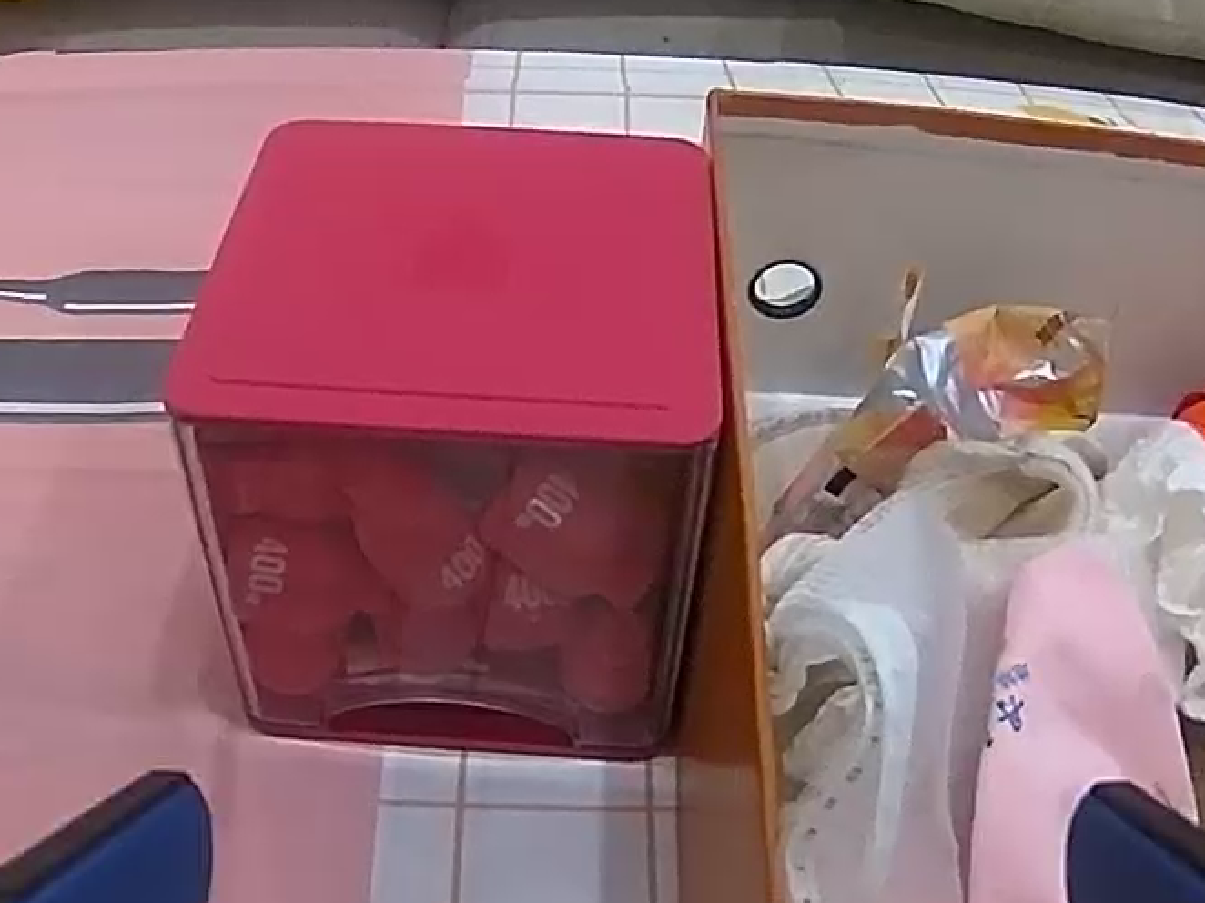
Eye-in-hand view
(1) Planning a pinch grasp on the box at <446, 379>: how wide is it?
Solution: approx. 0.112 m
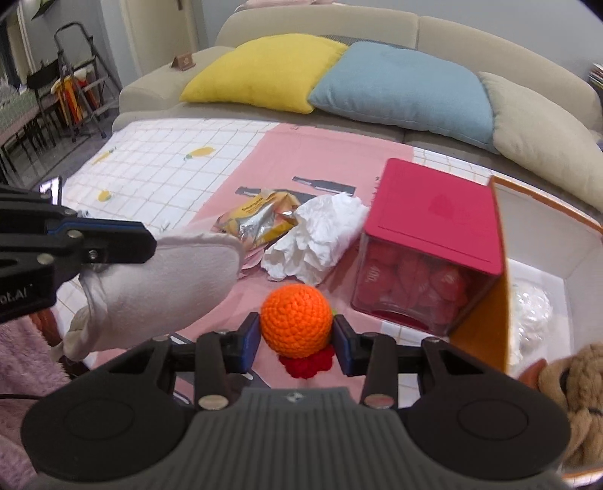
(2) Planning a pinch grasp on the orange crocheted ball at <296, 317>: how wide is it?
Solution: approx. 0.034 m
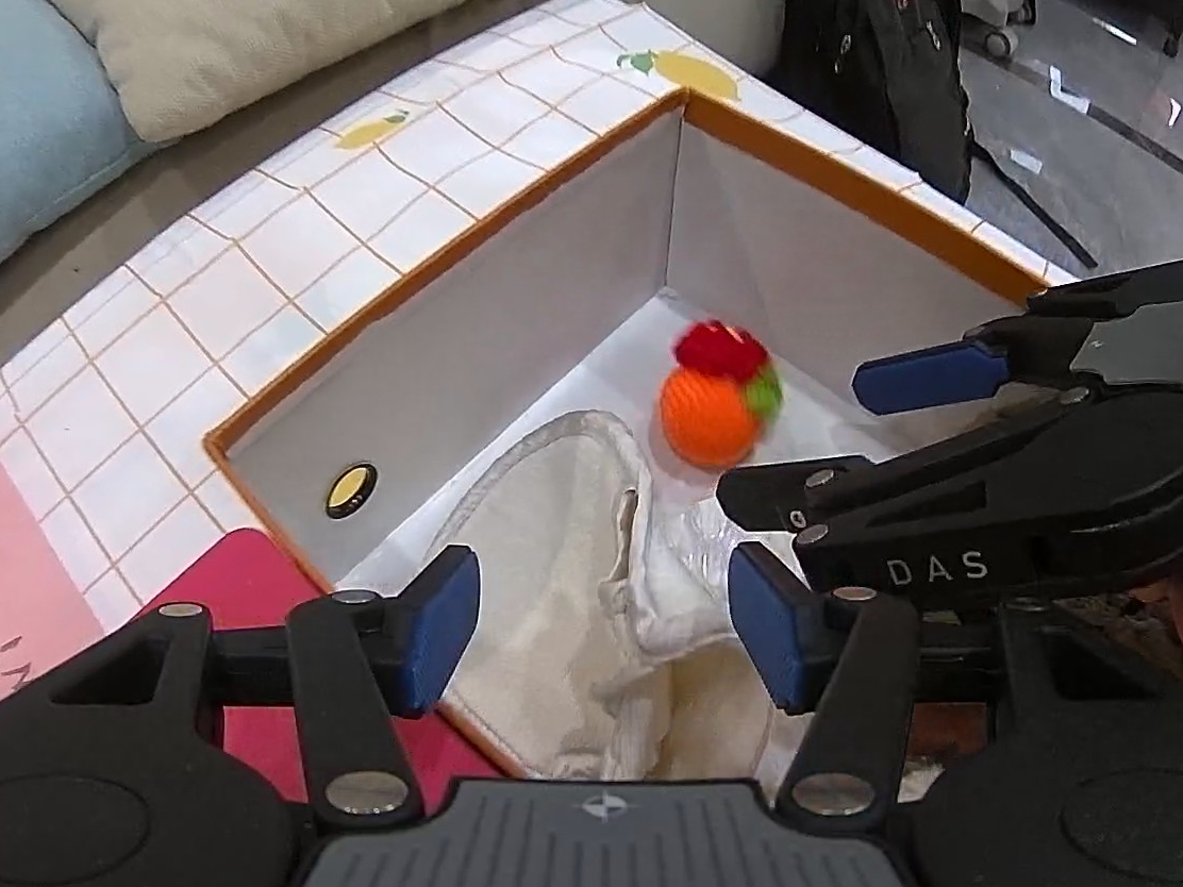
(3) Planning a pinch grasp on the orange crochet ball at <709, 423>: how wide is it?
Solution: approx. 0.037 m
